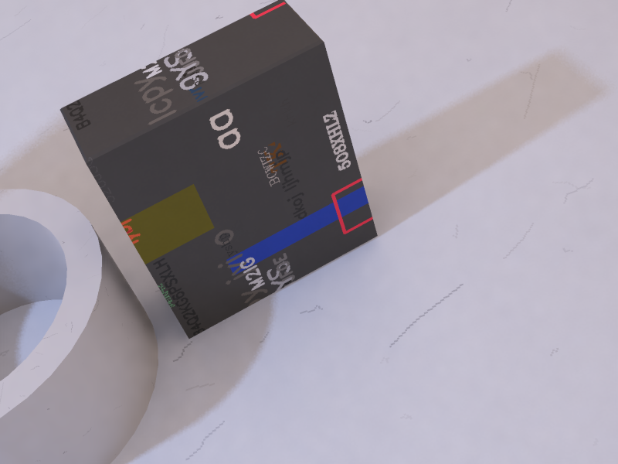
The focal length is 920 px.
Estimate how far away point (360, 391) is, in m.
0.28
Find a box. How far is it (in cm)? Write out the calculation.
Position in the image: (229, 165)
Edges: (122, 225), (343, 114)
Span in pixels = √((343 − 122)² + (225 − 114)²) = 247 px
True span ≈ 7.4 cm
Distance from the camera = focal length × true span ÷ span in pixels = 920 × 7.4 ÷ 247 = 27.6 cm
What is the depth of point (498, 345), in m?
0.28
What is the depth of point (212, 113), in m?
0.26
